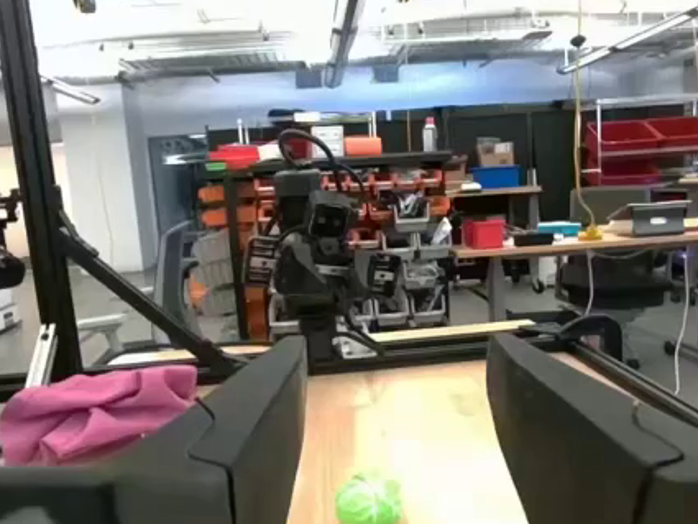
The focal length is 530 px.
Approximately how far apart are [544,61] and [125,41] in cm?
403.5

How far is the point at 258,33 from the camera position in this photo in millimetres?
4982

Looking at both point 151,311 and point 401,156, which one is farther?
point 401,156

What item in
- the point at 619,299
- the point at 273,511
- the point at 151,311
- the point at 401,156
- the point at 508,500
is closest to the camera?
the point at 273,511

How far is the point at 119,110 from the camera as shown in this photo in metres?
5.275

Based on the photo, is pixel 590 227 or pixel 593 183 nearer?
pixel 590 227

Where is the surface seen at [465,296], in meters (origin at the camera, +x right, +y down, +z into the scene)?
(0.909, 0.269, 4.161)

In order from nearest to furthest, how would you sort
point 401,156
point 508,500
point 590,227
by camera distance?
point 508,500 < point 401,156 < point 590,227

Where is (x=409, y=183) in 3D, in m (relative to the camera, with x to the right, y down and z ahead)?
(0.270, -0.351, 2.378)

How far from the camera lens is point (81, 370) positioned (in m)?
0.750

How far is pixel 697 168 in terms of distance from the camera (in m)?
4.184

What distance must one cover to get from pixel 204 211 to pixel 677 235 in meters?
2.347

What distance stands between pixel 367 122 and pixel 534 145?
5.392 ft

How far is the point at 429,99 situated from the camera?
5329 mm

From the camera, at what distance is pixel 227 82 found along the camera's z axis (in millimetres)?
5379

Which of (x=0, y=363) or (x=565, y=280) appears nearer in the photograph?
(x=565, y=280)

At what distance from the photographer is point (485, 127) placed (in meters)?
5.177

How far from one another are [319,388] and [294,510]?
0.881 feet

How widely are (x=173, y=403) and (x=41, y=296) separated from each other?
274 mm

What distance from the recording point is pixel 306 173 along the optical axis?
2.134ft

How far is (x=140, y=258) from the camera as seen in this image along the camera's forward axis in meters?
5.294

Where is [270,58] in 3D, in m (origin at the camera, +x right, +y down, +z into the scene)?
(-0.771, -1.989, 5.194)

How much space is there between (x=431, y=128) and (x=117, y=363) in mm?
2052
